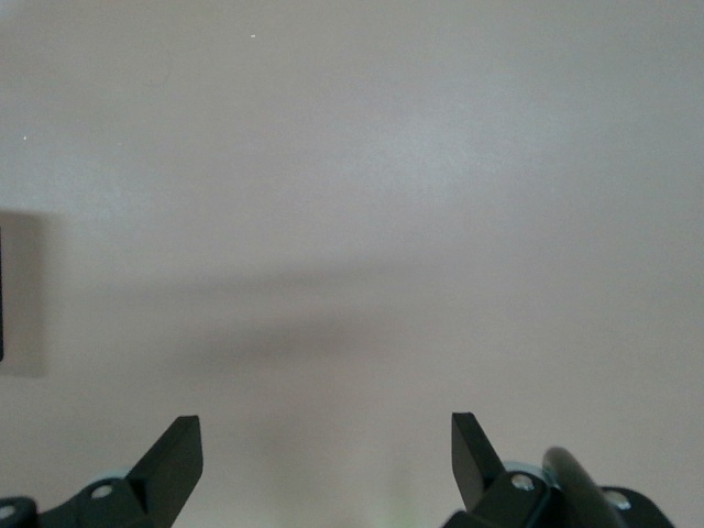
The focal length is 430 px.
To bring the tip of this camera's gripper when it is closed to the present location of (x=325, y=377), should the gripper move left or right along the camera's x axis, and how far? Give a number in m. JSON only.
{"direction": "left", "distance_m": 0.034}

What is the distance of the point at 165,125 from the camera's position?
59.2 cm

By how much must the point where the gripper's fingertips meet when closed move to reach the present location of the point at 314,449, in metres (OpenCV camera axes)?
(-0.052, 0.223, 0.489)

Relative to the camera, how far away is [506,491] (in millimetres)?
101

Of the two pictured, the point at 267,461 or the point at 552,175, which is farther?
the point at 267,461

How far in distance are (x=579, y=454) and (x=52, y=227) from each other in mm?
853

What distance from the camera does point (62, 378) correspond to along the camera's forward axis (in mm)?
658

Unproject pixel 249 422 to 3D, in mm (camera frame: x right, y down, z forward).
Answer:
(-162, 242, 652)

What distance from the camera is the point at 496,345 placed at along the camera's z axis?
613mm

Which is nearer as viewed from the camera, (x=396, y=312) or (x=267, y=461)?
(x=396, y=312)

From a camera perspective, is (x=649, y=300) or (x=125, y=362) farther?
(x=125, y=362)

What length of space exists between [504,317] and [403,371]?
0.165 metres

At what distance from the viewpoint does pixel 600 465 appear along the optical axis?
63.2 cm

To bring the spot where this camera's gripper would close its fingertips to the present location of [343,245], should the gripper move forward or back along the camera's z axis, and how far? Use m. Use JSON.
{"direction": "forward", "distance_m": 0.440}

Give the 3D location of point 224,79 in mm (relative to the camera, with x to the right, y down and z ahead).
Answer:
(-178, -254, 579)

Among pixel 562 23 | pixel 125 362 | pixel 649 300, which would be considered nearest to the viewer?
pixel 562 23

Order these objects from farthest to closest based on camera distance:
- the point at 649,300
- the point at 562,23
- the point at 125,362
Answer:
the point at 125,362, the point at 649,300, the point at 562,23

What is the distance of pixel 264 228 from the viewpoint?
1.989 ft

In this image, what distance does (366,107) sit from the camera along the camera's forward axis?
0.574m

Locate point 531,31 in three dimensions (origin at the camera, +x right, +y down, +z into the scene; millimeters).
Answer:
(230, -305, 549)

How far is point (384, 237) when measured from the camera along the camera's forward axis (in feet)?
1.966

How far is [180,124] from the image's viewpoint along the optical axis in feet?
1.938

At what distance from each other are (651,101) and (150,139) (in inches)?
26.81

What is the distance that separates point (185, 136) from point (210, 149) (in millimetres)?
39

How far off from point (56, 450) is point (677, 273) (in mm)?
973

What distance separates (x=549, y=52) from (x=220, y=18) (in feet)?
1.439

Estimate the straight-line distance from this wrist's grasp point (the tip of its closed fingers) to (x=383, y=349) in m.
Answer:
0.467
